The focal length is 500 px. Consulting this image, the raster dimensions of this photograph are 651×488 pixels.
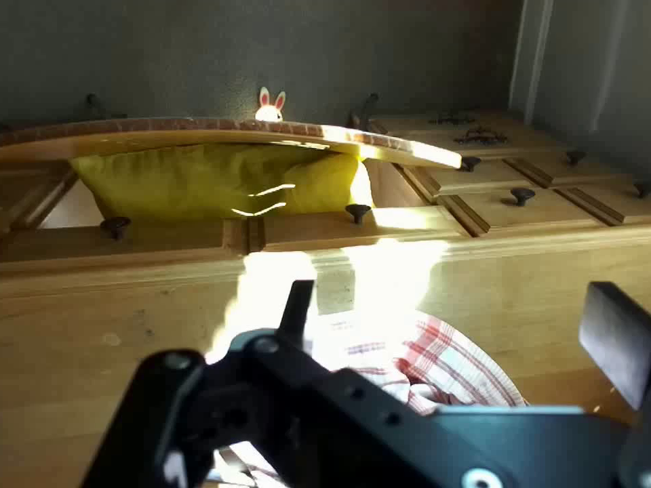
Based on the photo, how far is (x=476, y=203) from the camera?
65.0 cm

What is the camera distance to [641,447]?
7.3 centimetres

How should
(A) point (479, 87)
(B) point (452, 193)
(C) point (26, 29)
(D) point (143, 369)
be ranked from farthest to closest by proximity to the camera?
1. (A) point (479, 87)
2. (C) point (26, 29)
3. (B) point (452, 193)
4. (D) point (143, 369)

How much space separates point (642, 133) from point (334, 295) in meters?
0.62

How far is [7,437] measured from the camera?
0.54 m

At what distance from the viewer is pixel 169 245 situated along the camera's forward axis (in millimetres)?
537

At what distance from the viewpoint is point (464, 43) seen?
45.27 inches

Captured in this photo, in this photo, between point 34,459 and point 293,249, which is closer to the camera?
point 293,249

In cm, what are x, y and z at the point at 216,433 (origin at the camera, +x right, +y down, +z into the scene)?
(-2.5, 4.3, 11.5)

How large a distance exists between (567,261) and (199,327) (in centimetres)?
41.1

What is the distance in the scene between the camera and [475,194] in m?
0.68

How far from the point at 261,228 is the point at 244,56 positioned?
67.3 centimetres

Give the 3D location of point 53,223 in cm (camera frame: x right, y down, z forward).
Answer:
(-35.4, -2.7, 67.0)

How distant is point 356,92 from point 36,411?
2.996ft

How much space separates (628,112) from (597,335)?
0.84m

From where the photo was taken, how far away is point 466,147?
0.90 metres

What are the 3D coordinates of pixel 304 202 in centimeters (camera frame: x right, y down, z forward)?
(-3.0, -6.0, 71.6)

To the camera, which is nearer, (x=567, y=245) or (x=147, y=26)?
(x=567, y=245)

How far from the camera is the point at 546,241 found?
1.784 feet

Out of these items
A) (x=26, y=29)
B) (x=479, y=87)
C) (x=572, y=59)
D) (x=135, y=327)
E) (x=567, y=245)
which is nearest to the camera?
(x=135, y=327)

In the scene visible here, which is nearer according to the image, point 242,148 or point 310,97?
point 242,148

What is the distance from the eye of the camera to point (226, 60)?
111.3cm

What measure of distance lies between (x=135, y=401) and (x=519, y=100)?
48.31 inches
